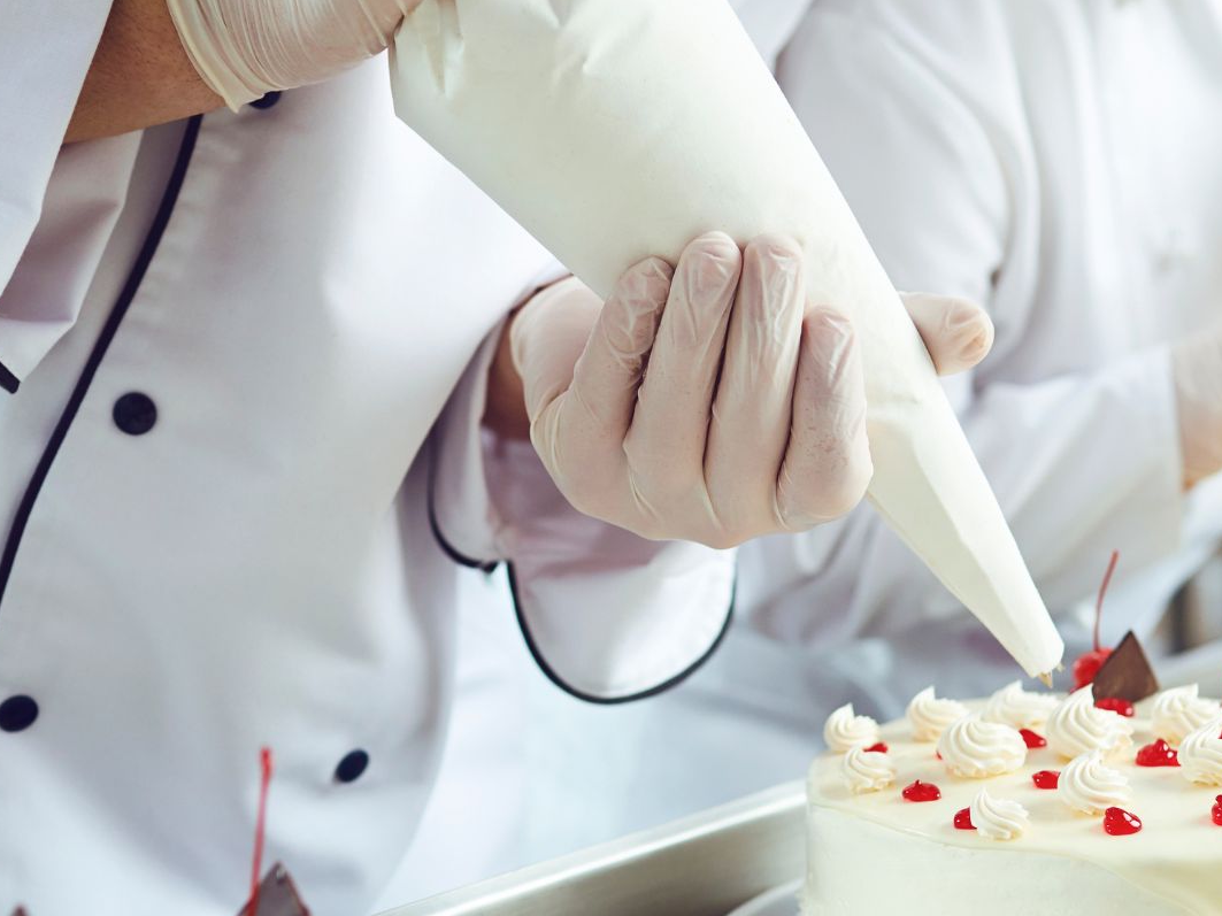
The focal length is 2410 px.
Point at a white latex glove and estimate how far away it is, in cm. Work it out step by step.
Location: (708, 394)
Edges: (528, 403), (991, 346)
Size in pixels = √((991 − 528)² + (403 − 346)²) = 466 px
Real size ≈ 14.7 cm
Distance = focal length × real size ÷ size in pixels = 2410 × 14.7 ÷ 466 = 76.0 cm
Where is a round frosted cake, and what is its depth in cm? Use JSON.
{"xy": [1130, 898], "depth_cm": 75.1}
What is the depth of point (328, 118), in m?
0.851
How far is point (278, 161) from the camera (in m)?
0.848
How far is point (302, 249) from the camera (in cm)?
85.3
